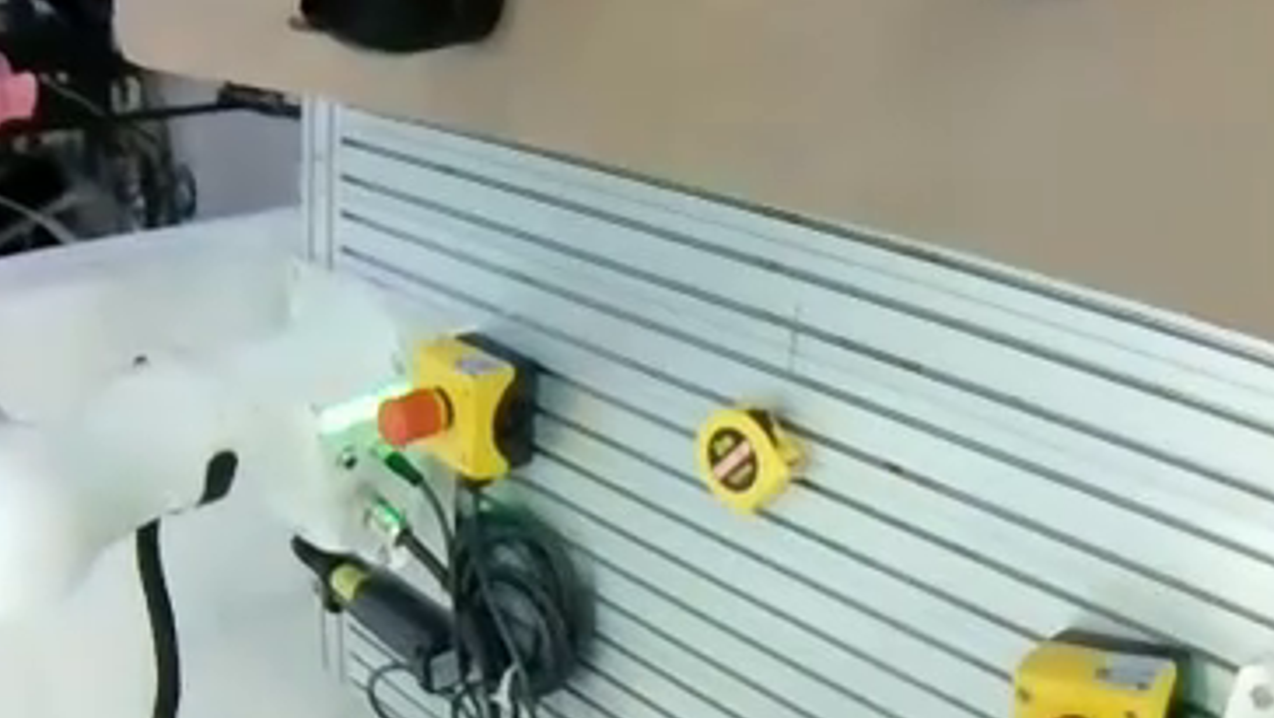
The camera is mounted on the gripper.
- Does the yellow tape measure surpass 90 mm in width? (Y/N)
- N.
- What's the depth of the yellow tape measure in this frame? Use a full sentence.
- The yellow tape measure appears at a camera distance of 737 mm.
